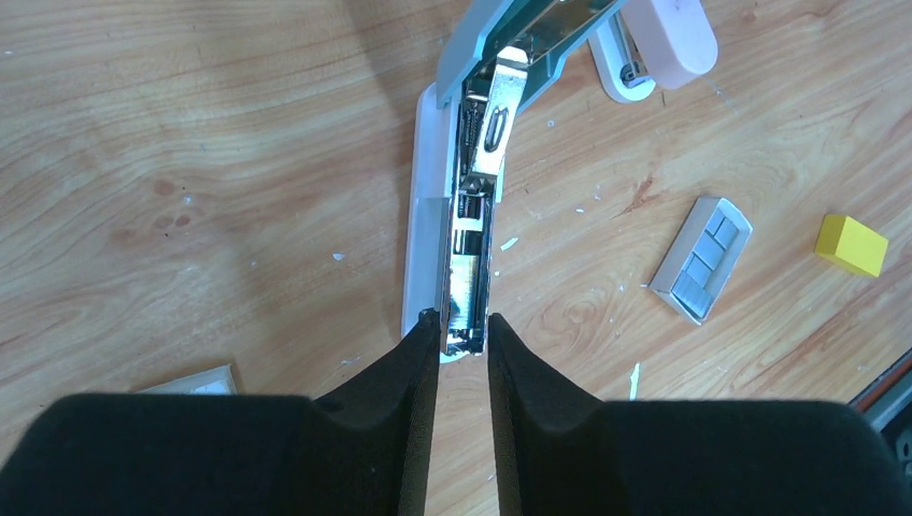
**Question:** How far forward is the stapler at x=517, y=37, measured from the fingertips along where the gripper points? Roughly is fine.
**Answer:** ~4 cm

